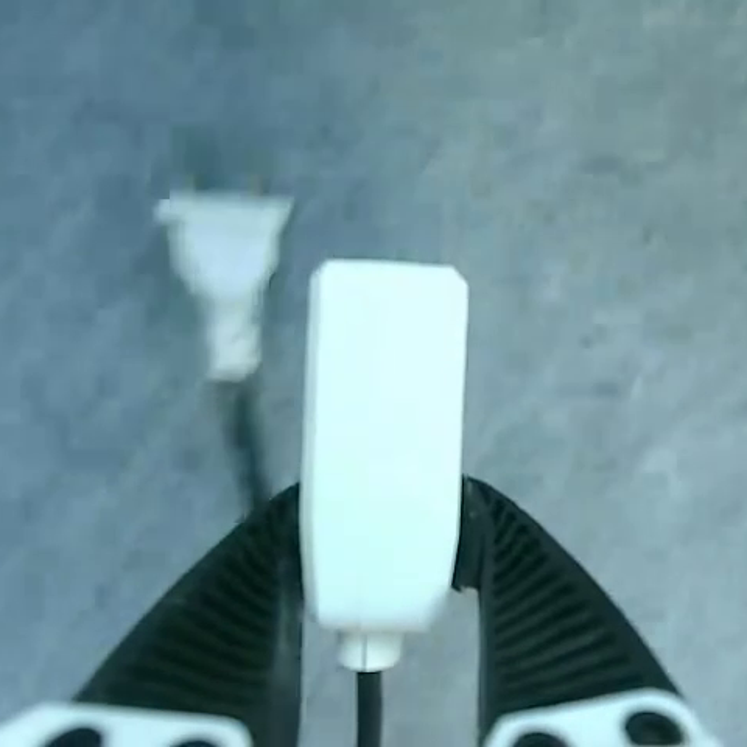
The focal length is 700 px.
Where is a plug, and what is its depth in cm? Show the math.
Location: (223, 234)
Edge pixels: (212, 378), (225, 193)
Apparent span = √((225 - 212)² + (378 - 193)²) = 185 px
Real span ≈ 4.1 cm
Distance = focal length · real span / apparent span = 700 · 4.1 / 185 = 15.5 cm
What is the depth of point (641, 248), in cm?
15.5
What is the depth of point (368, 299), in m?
0.098
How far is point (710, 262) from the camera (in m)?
0.155
